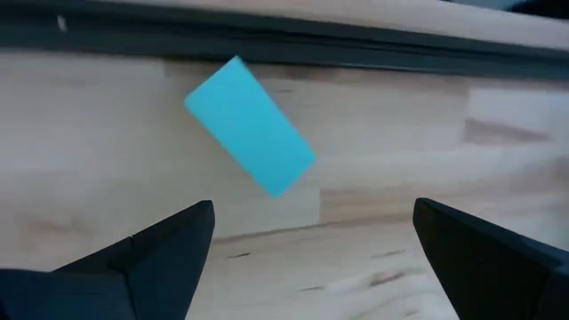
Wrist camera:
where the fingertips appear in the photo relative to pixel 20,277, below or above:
above
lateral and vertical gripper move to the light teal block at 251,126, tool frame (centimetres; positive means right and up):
[-2.6, 2.7]
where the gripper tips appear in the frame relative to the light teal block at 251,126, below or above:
below
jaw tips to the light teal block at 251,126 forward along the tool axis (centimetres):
3.0
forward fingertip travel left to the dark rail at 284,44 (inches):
2.4
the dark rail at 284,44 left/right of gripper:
left
